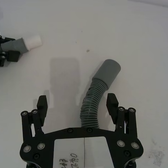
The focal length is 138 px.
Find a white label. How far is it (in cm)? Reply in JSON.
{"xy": [82, 154], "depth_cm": 9.9}
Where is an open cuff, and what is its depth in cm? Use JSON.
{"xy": [109, 71], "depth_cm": 18.5}
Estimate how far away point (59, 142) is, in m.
0.108
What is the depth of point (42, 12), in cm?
29.4
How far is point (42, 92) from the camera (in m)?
0.215
